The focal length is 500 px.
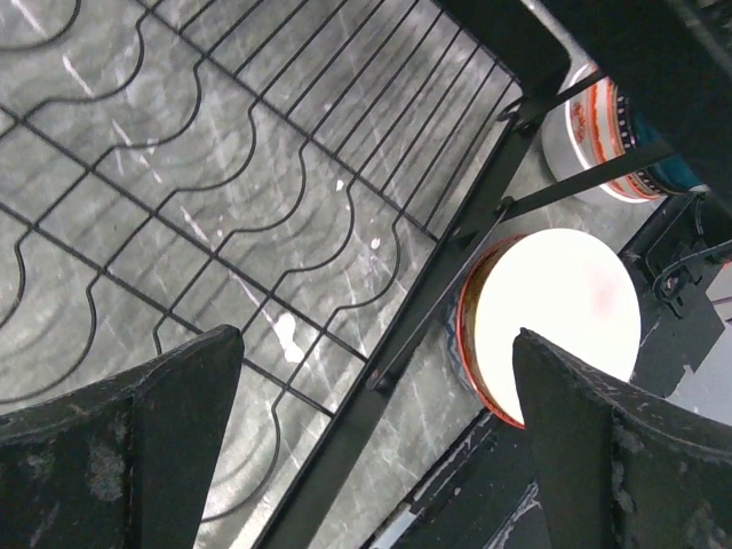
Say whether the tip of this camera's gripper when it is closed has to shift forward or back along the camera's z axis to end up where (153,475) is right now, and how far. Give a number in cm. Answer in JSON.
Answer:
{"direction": "back", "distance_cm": 5.1}

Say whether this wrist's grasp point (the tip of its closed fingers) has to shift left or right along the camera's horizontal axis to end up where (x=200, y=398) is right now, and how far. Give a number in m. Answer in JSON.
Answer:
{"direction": "left", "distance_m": 0.042}

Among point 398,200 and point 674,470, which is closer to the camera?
point 674,470

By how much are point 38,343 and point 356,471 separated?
0.594ft

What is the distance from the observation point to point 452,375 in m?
0.329

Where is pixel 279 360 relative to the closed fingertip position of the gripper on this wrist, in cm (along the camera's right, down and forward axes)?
(-5.2, 3.1, 13.9)

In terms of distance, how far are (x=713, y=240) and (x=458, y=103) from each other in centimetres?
26.6

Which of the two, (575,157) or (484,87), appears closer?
(575,157)

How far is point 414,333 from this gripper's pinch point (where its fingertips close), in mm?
97

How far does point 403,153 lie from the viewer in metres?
0.342

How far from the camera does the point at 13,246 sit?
0.251 meters

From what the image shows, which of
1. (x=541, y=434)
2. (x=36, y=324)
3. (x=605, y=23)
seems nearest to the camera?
(x=605, y=23)

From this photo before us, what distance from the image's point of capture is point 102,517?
8.1cm

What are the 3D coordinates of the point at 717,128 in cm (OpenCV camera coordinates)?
(6.5, -2.7, 8.6)

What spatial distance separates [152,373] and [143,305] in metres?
0.178

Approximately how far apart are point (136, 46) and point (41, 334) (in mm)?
167

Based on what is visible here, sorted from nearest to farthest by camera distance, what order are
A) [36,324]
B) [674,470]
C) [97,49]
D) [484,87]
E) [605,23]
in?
1. [674,470]
2. [605,23]
3. [36,324]
4. [97,49]
5. [484,87]

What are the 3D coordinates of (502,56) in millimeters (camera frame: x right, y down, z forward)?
(100, -159, 355)

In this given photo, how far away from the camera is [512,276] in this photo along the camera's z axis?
269 millimetres

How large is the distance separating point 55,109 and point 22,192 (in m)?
0.048

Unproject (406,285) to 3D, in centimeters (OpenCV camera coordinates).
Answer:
(2.7, 0.7, 32.7)

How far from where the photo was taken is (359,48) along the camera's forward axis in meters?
0.344

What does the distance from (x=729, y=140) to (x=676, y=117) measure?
1.0 centimetres

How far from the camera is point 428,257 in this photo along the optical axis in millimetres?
336

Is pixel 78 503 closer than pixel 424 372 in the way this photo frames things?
Yes

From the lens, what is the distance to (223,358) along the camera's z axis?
0.135m

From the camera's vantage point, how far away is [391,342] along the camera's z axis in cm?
28.0
